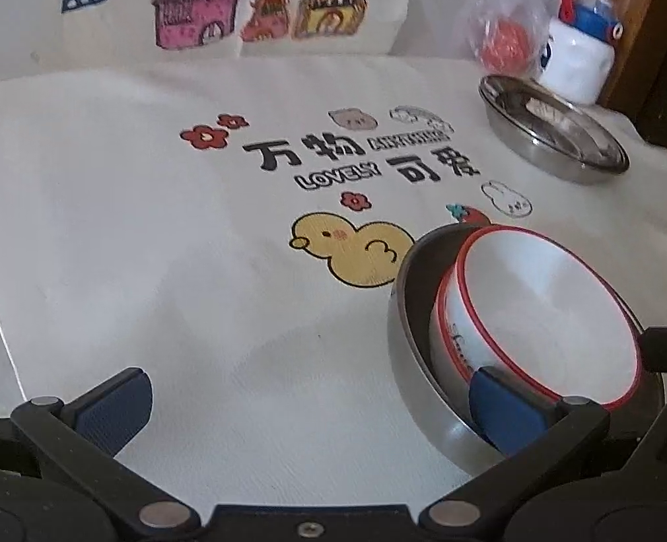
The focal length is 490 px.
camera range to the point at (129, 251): 222 mm
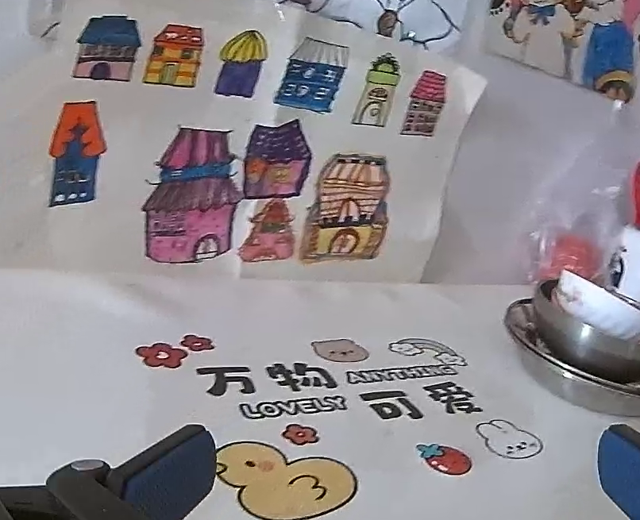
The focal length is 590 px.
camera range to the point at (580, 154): 631 mm
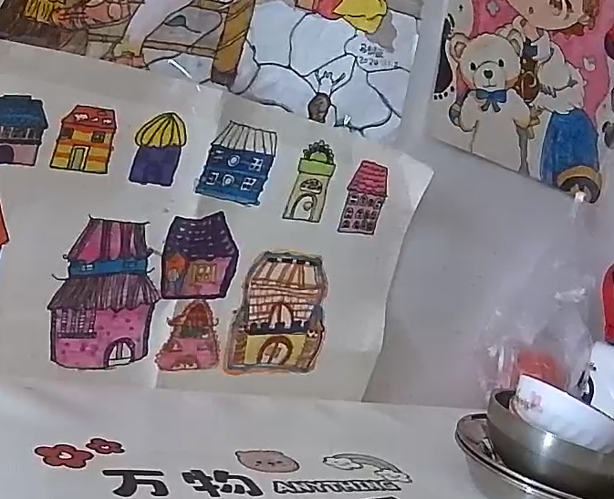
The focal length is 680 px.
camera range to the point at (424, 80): 582 mm
